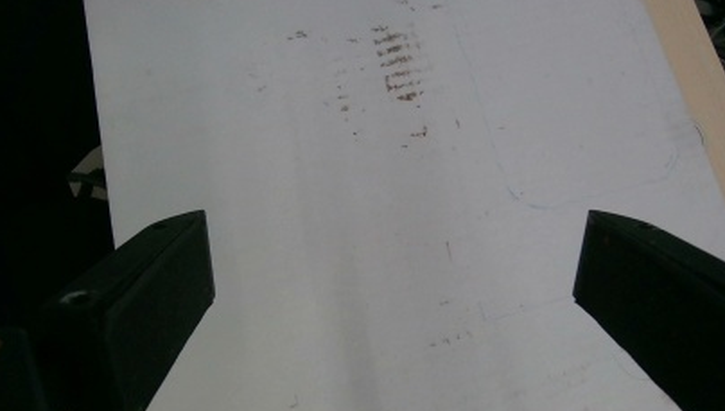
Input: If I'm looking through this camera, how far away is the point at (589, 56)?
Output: ~361 millimetres.
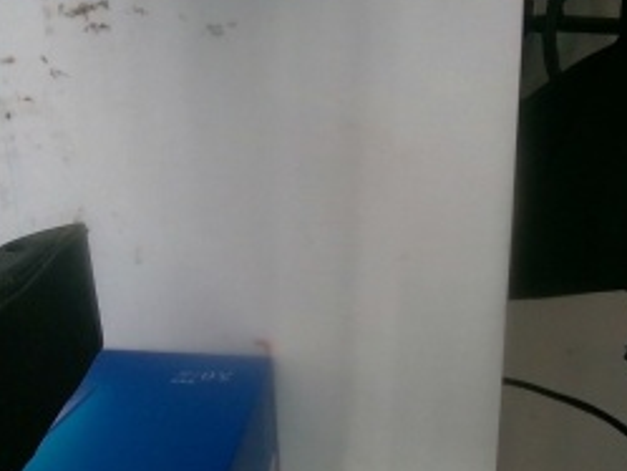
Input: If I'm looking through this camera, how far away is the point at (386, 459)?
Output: ~355 millimetres.
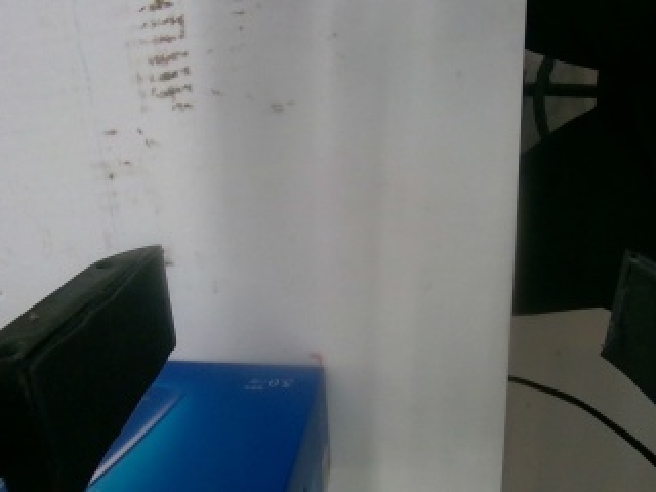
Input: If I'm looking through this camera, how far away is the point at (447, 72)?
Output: ~288 millimetres.
